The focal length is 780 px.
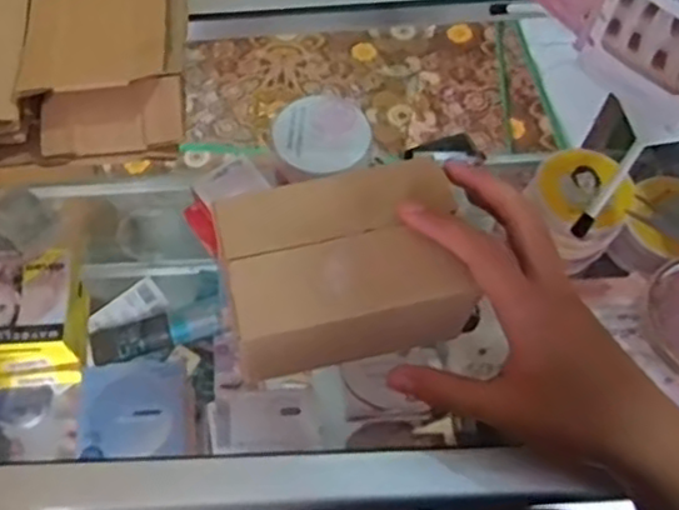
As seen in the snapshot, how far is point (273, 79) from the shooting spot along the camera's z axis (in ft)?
5.887

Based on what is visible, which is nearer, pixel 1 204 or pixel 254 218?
pixel 254 218

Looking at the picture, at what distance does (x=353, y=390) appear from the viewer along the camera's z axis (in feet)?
2.221

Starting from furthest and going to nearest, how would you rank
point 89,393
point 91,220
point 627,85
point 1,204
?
point 91,220, point 1,204, point 89,393, point 627,85

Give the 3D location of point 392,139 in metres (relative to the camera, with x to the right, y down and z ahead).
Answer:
(0.115, -0.263, 1.758)

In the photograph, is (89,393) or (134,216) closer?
(89,393)

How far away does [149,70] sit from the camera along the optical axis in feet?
1.573

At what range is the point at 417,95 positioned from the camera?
5.900ft

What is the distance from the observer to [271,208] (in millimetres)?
419

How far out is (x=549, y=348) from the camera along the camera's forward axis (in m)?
0.408

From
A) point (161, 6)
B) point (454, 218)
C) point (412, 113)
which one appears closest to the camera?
point (454, 218)

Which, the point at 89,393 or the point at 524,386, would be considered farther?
the point at 89,393

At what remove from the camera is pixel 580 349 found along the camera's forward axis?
413 mm

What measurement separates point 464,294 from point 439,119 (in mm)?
1418

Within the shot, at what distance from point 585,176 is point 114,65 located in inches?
16.54

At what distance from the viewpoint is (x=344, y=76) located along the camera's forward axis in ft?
5.877

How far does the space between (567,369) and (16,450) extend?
84.3 cm

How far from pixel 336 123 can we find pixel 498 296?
303 mm

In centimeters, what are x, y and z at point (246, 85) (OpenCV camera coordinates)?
(-22.2, -40.9, 182.4)

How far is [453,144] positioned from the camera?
170.9 cm

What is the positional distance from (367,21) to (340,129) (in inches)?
3.73

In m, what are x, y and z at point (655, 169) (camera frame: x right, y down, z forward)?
(0.314, -0.090, 0.827)

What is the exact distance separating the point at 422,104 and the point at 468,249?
1.441 m
